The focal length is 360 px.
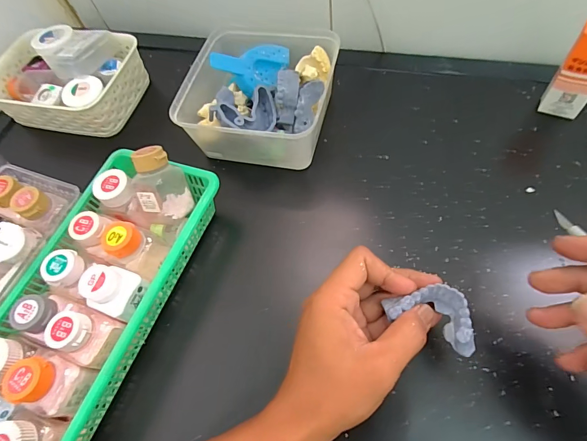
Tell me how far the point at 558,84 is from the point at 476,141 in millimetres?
94

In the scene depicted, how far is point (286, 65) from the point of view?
1.436 ft

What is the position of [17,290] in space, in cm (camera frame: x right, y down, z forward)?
(-24.8, 6.3, 32.2)

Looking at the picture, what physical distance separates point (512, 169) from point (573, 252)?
0.577 ft

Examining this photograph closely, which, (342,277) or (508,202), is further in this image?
(508,202)

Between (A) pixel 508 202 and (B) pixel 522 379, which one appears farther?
(A) pixel 508 202

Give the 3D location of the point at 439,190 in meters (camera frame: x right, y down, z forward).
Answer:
(0.154, -0.032, 0.377)

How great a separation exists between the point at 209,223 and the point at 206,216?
0.063ft

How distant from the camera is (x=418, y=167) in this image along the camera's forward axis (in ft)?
1.293

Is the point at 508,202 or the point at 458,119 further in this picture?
the point at 458,119

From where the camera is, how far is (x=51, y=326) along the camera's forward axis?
28.2cm

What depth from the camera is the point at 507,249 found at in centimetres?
33.7

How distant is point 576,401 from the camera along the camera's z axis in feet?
0.903

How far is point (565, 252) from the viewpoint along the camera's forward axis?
0.765 ft

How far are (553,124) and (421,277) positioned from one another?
0.269 meters

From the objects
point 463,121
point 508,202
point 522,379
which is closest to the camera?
point 522,379

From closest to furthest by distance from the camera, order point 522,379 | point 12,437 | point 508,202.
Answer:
point 12,437, point 522,379, point 508,202

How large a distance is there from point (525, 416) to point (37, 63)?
707 millimetres

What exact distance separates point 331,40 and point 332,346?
33.2 centimetres

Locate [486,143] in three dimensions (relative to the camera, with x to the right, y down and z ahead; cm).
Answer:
(21.5, -8.5, 39.8)

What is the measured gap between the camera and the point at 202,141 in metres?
0.414

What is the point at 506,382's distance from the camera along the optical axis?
0.944 ft

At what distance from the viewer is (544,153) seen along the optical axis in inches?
15.12
